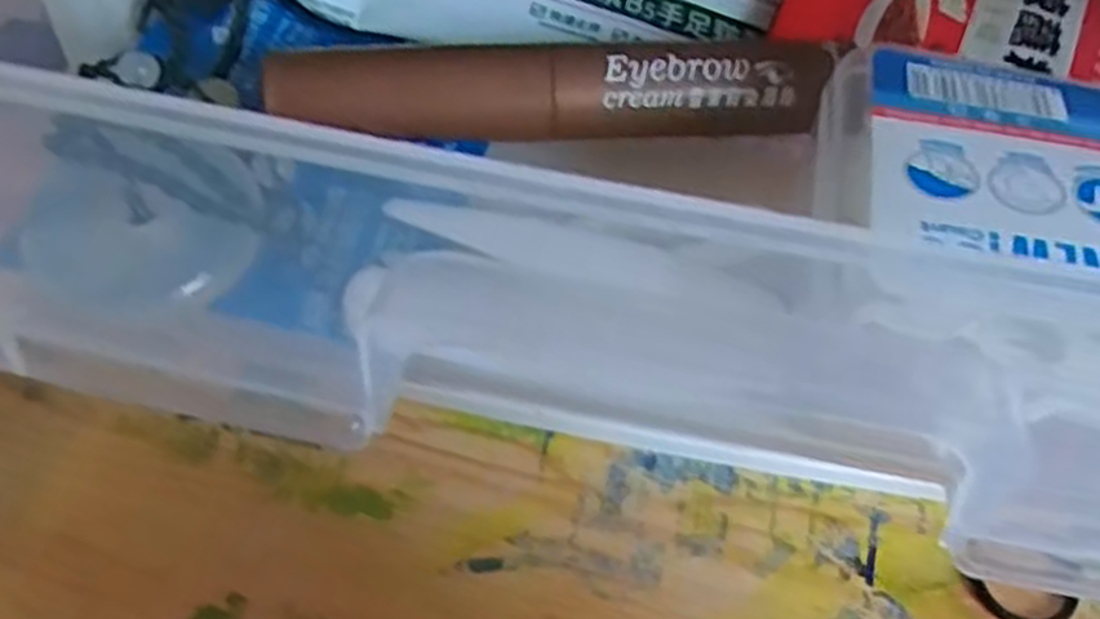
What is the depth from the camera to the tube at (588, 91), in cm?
14.0
